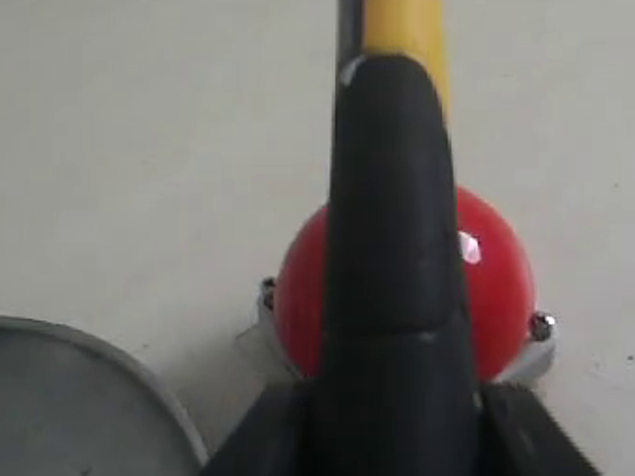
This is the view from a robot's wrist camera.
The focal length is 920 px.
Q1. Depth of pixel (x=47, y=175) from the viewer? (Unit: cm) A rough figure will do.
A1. 43 cm.

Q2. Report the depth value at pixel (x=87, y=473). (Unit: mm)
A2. 340 mm.

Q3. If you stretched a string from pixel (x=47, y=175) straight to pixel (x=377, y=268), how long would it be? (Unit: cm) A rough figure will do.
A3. 35 cm.

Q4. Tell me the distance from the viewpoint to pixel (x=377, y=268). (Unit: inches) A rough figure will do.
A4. 4 in.

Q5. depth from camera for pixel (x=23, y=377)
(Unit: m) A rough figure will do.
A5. 0.36 m.

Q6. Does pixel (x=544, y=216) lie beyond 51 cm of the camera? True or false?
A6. False.

